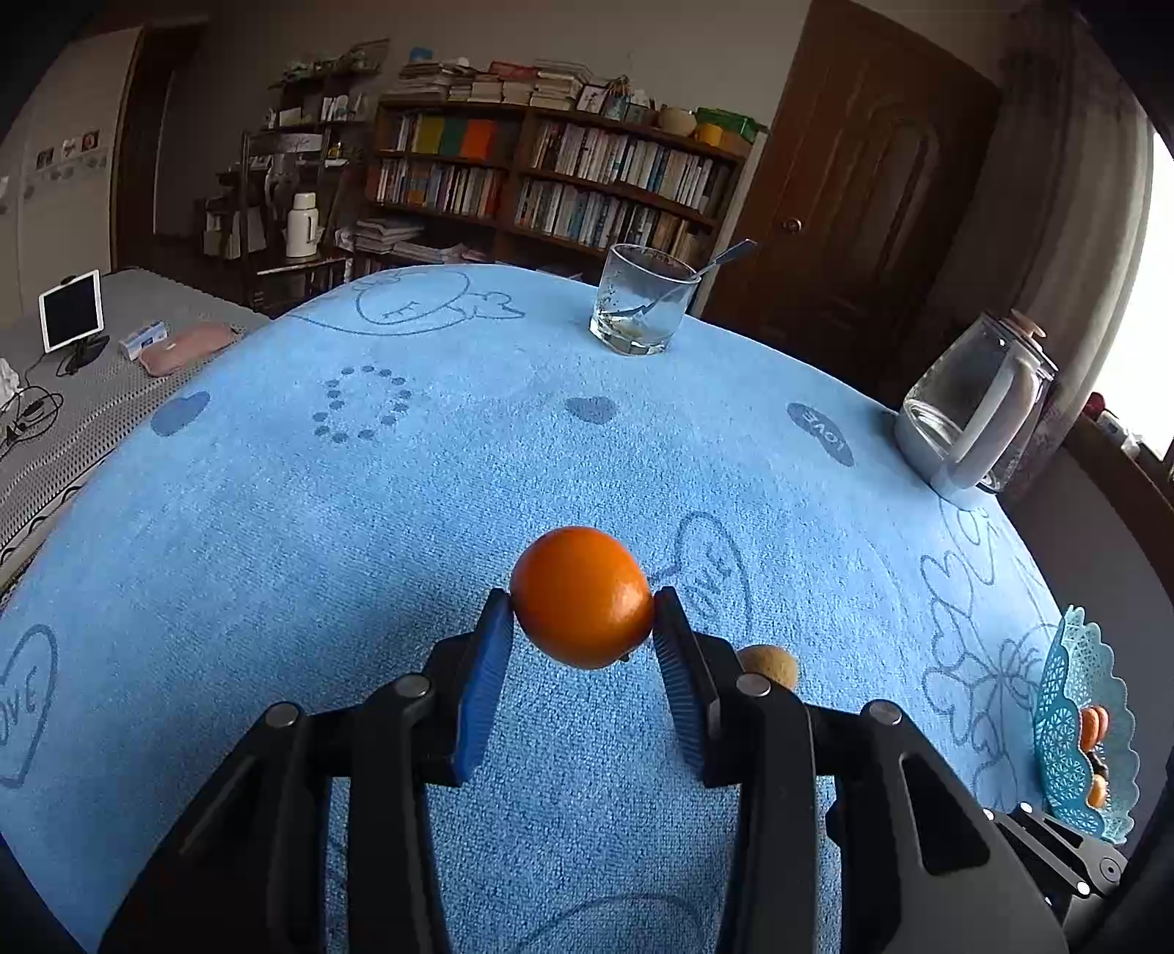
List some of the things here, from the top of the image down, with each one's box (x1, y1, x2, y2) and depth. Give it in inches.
- wooden bookshelf: [371, 98, 745, 277], 65.2 in
- book: [412, 115, 445, 154], 57.5 in
- book: [437, 116, 467, 156], 57.8 in
- book: [459, 119, 496, 160], 56.0 in
- white thermos: [285, 192, 319, 258], 48.6 in
- clear drinking glass: [590, 244, 700, 355], 12.6 in

